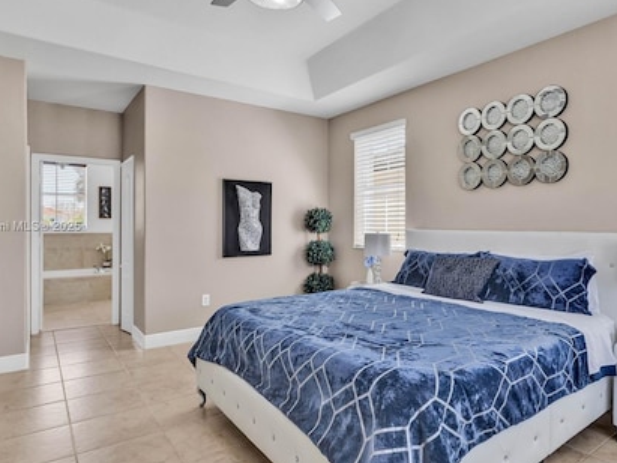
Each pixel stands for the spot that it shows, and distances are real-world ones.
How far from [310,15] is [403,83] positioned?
1.18 metres

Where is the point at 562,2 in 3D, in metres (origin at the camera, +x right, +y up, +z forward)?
(1.74, 1.57, 2.62)

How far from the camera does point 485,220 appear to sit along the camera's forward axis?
12.4 ft

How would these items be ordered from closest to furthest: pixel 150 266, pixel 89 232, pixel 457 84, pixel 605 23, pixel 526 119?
pixel 605 23
pixel 526 119
pixel 457 84
pixel 150 266
pixel 89 232

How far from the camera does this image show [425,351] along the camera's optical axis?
6.33 ft

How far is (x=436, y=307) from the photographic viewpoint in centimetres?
296

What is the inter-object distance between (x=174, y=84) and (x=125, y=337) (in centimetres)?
300

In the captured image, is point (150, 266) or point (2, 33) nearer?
point (2, 33)

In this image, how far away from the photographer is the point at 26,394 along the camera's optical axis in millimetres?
3688

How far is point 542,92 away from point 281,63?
2.82 meters

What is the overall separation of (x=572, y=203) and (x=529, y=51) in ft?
4.50

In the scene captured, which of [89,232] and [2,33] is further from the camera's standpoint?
[89,232]

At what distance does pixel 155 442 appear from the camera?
277cm

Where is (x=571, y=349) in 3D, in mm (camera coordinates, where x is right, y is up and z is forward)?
(1486, -665, 2174)

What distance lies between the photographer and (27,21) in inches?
144

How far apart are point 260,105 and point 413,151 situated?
208cm

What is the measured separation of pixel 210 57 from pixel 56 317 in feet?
14.9

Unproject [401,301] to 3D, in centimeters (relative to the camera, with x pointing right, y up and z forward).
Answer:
(75, -55, 323)

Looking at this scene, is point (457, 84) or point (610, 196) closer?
point (610, 196)

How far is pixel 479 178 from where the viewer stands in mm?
3788

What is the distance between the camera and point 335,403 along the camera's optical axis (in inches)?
69.5

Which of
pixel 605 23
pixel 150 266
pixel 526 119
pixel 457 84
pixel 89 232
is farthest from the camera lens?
pixel 89 232

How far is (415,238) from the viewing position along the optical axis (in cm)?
442
